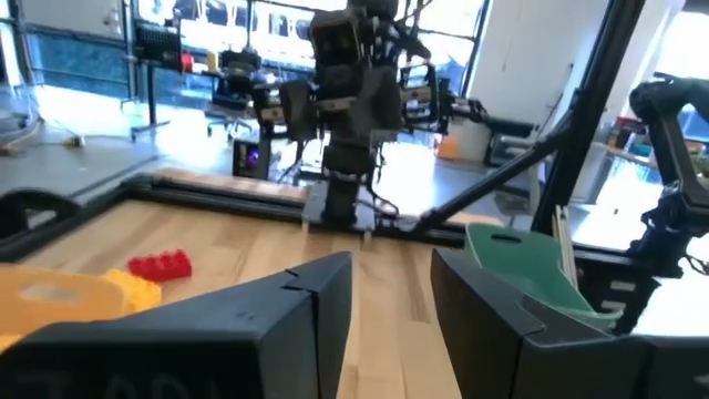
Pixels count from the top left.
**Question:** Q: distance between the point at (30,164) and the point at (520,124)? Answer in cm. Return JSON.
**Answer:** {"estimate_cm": 482.4}

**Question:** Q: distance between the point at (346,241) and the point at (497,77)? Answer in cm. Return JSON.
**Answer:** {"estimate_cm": 442.3}

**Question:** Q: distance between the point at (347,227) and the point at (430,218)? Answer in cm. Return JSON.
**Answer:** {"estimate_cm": 14.7}

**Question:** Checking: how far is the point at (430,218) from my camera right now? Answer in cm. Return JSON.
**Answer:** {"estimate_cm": 63.1}

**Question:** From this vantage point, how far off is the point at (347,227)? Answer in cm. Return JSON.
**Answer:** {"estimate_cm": 60.9}

